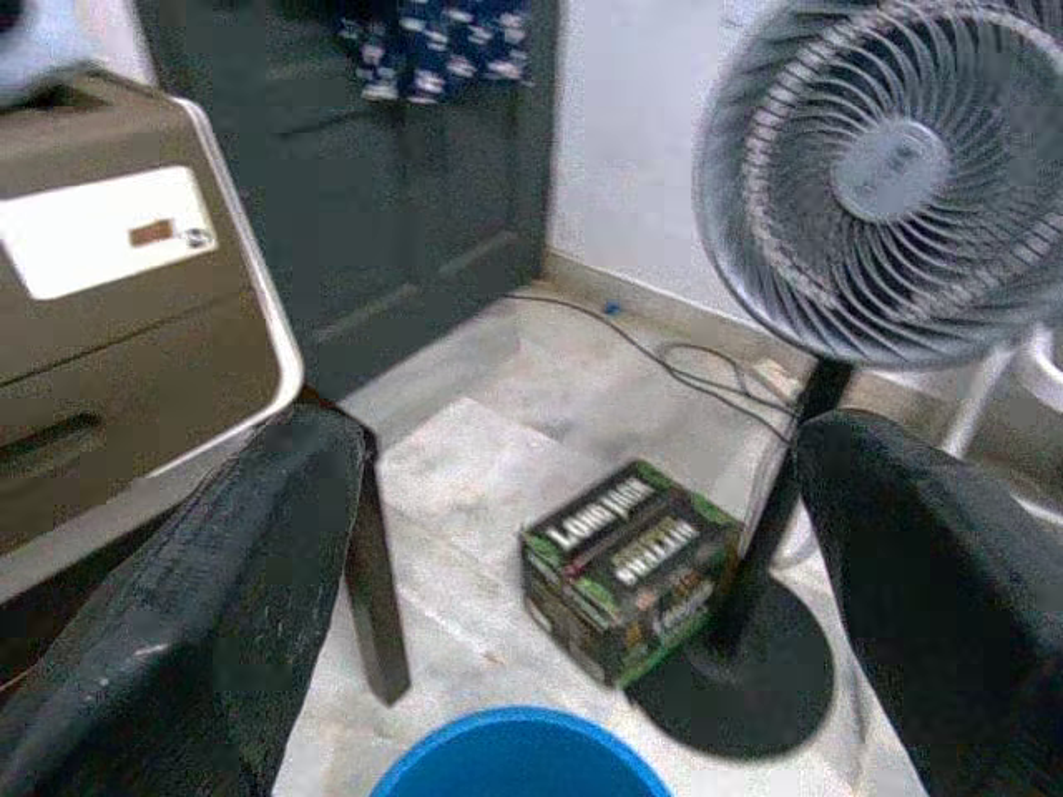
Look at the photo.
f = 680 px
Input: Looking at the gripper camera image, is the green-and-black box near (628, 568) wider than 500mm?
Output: No
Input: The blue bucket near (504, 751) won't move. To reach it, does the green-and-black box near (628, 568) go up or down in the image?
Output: Down
